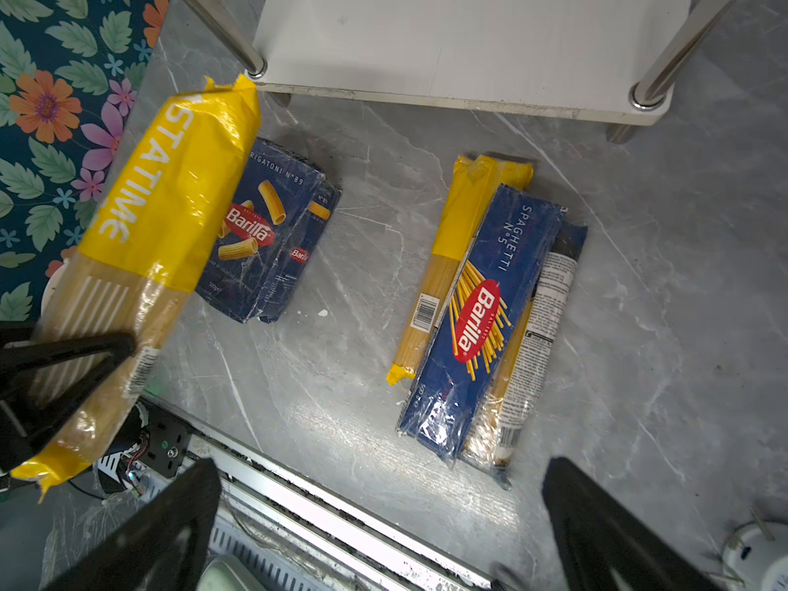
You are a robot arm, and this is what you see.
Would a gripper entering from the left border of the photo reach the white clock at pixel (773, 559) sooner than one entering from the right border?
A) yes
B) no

B

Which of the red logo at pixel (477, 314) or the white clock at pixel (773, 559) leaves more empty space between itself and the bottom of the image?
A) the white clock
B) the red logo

B

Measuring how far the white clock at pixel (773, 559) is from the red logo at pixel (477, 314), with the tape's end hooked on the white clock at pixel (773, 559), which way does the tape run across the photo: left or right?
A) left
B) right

A

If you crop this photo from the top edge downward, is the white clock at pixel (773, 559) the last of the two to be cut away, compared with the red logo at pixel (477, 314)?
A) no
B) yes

B

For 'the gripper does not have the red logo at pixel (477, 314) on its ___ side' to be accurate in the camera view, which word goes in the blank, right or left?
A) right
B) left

B

